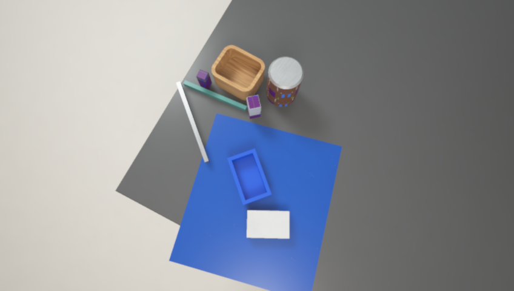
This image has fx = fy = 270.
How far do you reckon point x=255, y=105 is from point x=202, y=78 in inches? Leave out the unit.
6
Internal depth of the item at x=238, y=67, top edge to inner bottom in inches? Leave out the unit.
2
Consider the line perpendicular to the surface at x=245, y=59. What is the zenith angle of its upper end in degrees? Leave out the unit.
90
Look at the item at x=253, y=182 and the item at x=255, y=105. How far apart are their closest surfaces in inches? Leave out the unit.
3
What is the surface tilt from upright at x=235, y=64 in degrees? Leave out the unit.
90
